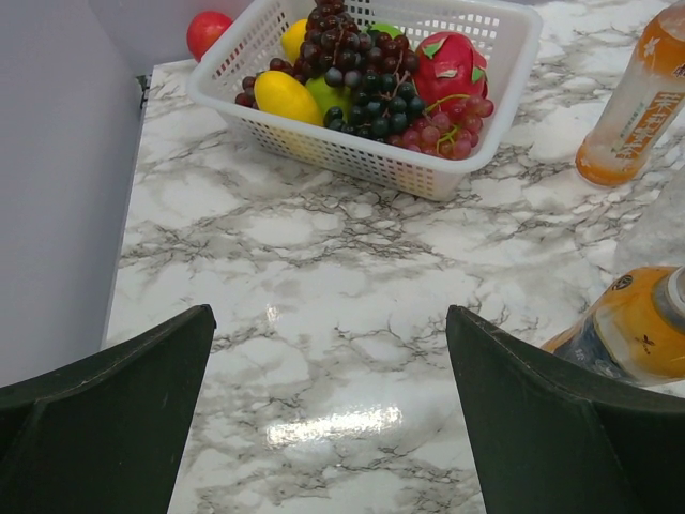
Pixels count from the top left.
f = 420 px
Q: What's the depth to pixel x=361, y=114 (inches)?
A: 17.0in
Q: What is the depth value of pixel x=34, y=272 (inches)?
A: 16.1in
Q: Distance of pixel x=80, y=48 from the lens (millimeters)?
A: 544mm
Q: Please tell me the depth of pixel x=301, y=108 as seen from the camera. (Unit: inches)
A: 17.5in
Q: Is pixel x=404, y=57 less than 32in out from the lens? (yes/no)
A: yes
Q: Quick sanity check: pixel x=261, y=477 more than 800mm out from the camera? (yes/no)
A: no
